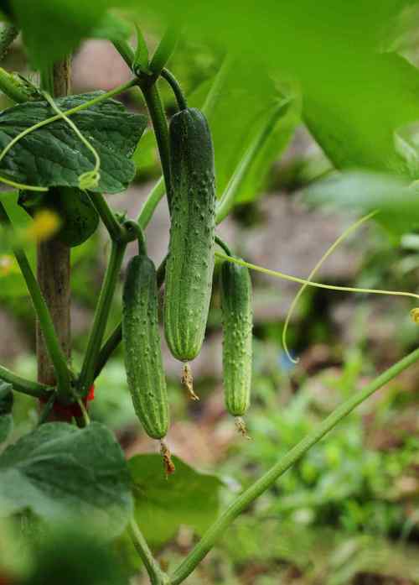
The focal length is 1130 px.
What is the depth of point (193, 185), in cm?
57.0
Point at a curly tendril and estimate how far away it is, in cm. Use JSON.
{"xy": [90, 174], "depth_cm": 53.0}
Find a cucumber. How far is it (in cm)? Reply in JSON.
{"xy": [189, 234], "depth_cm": 57.4}
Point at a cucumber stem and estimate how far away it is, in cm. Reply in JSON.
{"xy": [147, 556], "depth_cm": 61.1}
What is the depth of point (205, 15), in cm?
29.7
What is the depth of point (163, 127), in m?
0.576
